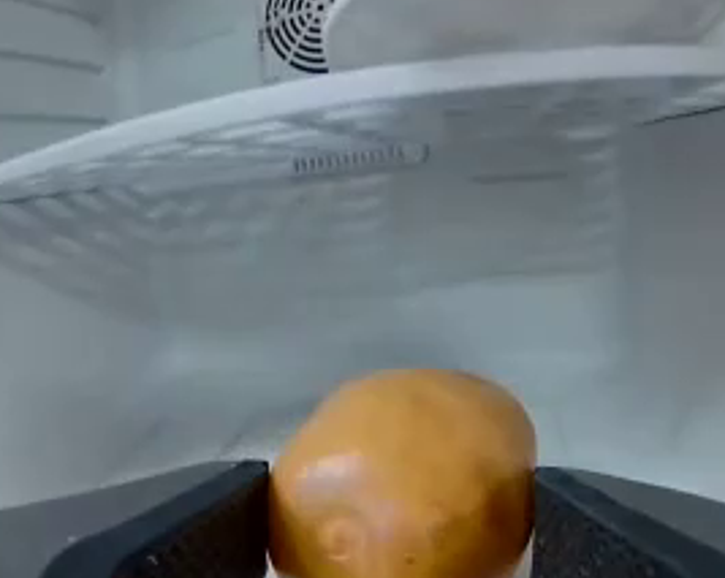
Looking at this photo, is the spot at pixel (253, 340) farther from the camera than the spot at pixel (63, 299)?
Yes
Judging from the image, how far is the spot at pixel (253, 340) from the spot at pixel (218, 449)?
0.096 m
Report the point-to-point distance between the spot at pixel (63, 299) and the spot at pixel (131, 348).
0.067 m
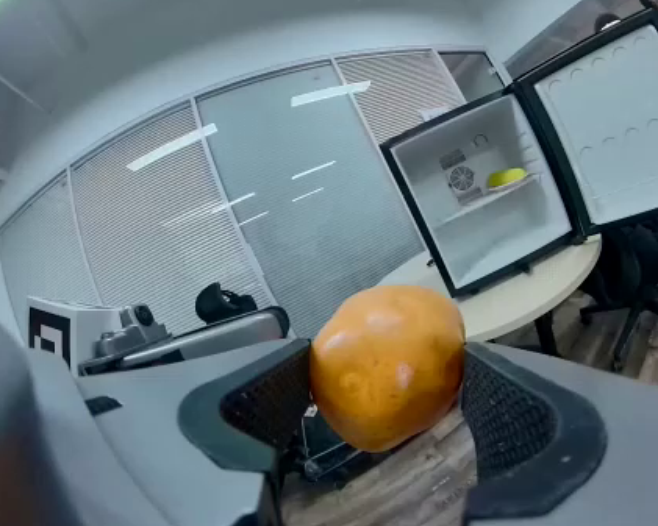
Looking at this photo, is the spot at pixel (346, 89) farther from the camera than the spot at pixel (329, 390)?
Yes
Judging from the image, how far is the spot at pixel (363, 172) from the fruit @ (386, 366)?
1.656 m
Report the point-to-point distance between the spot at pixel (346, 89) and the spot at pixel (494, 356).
2.047 m
